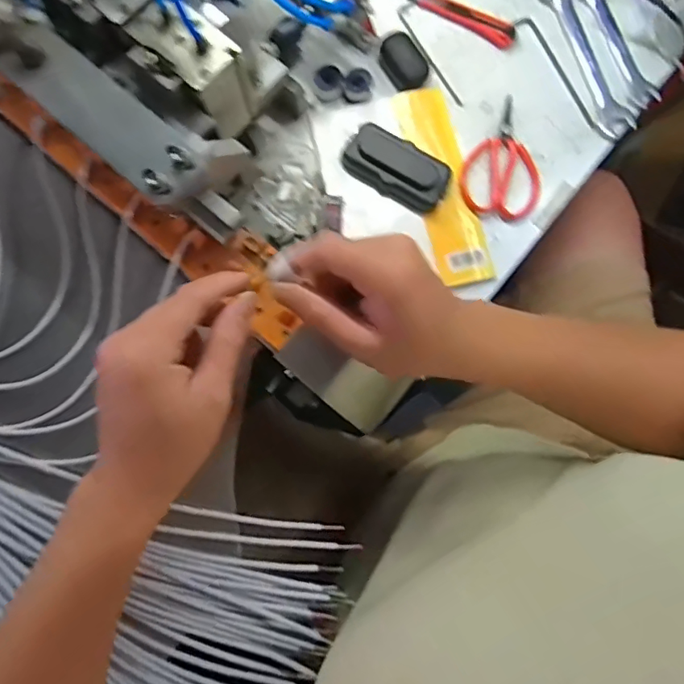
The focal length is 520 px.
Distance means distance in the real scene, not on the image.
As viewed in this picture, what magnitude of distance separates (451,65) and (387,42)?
0.073m

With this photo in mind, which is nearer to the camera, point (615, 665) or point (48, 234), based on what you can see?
point (615, 665)

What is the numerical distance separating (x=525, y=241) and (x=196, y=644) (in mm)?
432

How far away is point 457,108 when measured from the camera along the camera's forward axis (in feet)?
1.681

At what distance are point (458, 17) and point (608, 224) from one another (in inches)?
12.17

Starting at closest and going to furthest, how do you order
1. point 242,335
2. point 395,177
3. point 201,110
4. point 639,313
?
point 242,335 → point 201,110 → point 395,177 → point 639,313

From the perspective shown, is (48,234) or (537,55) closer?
(48,234)

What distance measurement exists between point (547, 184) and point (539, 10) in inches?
7.72

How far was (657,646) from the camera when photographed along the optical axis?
233mm

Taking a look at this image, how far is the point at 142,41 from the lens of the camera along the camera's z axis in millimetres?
317

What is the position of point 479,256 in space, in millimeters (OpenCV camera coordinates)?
(134, -89, 511)

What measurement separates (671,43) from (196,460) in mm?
600

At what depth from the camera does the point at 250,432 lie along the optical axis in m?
0.555

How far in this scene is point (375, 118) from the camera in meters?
0.510

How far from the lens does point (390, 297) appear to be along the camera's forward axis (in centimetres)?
28.4

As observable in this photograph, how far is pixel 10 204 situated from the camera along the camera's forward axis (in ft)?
1.221

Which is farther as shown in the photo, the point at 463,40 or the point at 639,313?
the point at 639,313

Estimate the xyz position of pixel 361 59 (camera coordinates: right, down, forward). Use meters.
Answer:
(0.021, -0.303, 0.512)

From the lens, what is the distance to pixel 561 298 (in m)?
0.644

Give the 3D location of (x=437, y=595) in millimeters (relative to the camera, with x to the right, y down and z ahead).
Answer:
(52, 136, 320)

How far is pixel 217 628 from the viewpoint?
37.0cm

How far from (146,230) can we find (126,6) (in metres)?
0.154

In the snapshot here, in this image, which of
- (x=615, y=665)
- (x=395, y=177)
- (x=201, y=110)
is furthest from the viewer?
(x=395, y=177)
